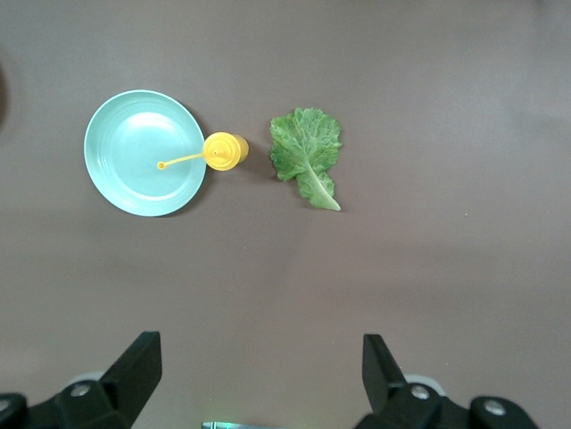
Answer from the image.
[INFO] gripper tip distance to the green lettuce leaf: 16.5 inches.
